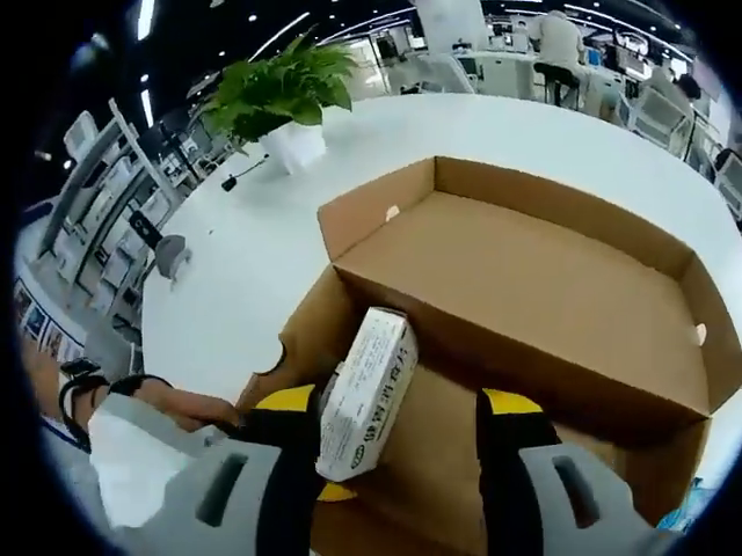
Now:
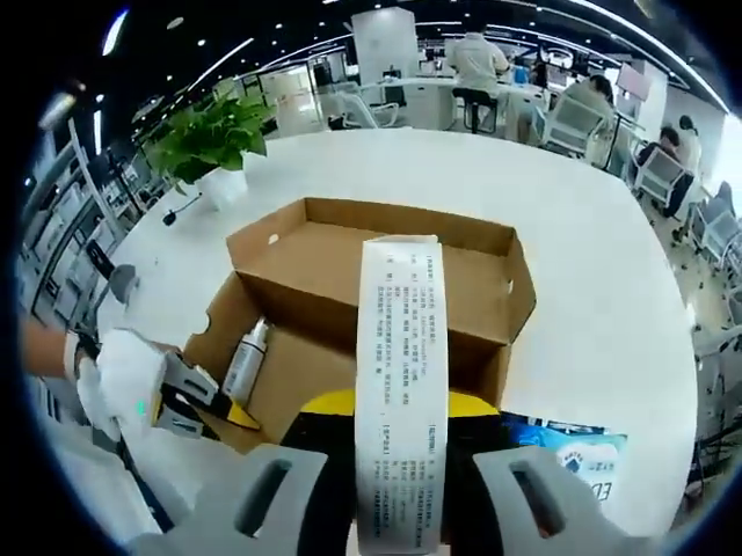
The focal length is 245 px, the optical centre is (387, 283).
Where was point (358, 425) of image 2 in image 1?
moved
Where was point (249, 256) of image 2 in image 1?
[353, 239]
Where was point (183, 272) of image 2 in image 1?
[245, 243]
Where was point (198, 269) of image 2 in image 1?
[265, 240]
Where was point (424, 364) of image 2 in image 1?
moved
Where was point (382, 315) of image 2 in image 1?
moved
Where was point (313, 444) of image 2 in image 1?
on the gripper
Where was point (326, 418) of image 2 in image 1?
on the gripper
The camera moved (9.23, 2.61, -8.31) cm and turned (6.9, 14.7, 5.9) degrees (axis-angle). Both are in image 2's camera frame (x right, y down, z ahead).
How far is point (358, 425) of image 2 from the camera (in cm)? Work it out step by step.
Same point in image 1: it moved, so can't triangulate
Estimated depth ≈ 6.3 cm
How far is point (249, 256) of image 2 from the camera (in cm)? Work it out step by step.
Same point in image 1: (353, 239)
Lens distortion: too large to triangulate
Estimated depth ≈ 26.9 cm
